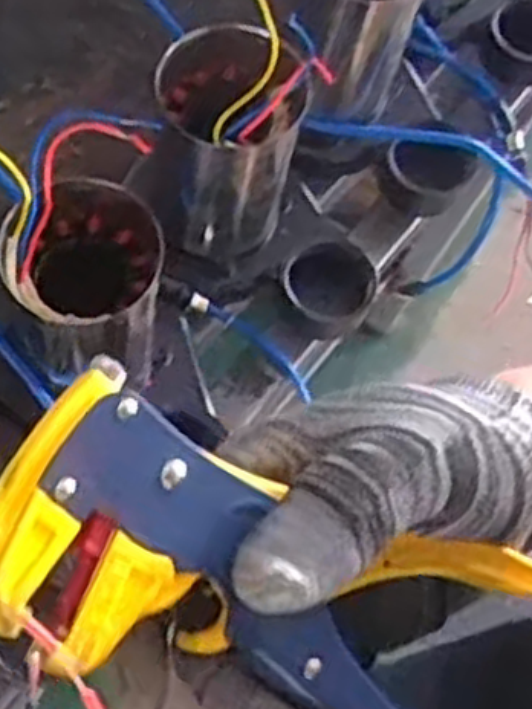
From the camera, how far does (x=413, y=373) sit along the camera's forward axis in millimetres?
1700

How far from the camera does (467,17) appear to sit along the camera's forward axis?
2.752 feet

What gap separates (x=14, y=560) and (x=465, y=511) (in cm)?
11.8

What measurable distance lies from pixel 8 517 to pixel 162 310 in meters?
0.475

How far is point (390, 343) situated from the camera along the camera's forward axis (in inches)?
66.65

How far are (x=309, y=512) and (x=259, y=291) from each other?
488 mm

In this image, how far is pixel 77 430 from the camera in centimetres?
24.6

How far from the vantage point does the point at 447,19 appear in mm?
830

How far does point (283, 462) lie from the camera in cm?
28.4

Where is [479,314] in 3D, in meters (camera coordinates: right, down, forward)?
(0.326, -0.063, 1.652)

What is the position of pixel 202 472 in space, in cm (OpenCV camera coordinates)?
(-1.7, 3.0, 26.1)

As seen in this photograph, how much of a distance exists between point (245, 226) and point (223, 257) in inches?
1.03

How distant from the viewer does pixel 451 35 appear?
2.744 ft

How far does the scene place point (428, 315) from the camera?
1662mm

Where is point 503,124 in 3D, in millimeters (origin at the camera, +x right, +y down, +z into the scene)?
(184, -182, 838)

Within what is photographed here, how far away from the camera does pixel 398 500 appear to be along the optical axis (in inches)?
10.09

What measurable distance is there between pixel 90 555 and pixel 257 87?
44.7 centimetres
